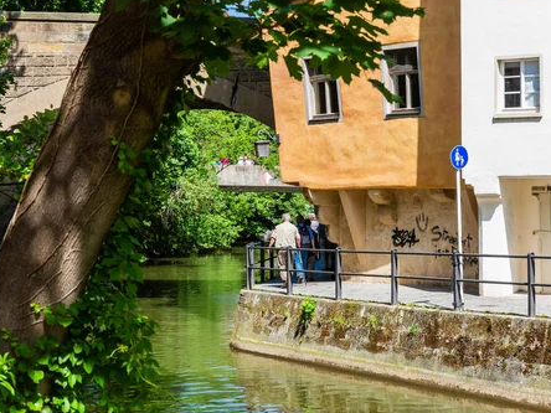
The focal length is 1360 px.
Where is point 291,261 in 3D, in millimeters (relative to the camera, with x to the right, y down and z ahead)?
(285, 1002, 24853)

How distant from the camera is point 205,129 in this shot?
71.4 meters

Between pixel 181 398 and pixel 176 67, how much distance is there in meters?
11.7

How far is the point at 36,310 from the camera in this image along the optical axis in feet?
24.4

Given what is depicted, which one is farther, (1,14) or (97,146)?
(1,14)

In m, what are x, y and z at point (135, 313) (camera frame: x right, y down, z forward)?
(-0.87, 0.66, 8.44)

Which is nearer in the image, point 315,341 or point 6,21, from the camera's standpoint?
point 315,341

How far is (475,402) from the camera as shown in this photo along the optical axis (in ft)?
59.5

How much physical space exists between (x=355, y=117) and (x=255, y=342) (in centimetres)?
507

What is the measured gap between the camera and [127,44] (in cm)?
721

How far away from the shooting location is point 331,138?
2671 centimetres

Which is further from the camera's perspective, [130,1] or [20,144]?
[20,144]

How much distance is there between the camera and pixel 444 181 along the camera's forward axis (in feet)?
82.5

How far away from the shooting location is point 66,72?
34.6m

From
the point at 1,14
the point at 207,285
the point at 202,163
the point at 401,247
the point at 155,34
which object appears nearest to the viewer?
the point at 155,34

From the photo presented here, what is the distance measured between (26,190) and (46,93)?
27.6 meters

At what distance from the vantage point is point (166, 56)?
7.20 m

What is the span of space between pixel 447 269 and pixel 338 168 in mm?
2928

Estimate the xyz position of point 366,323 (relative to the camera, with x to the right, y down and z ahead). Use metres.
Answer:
(1.44, 1.85, 21.40)

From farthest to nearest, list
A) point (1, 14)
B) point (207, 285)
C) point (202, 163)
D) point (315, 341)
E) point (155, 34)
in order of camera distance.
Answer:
point (202, 163), point (207, 285), point (1, 14), point (315, 341), point (155, 34)

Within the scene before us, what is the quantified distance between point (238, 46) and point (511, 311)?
13.0 m

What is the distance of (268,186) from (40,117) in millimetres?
43734

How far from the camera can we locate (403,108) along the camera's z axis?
1010 inches
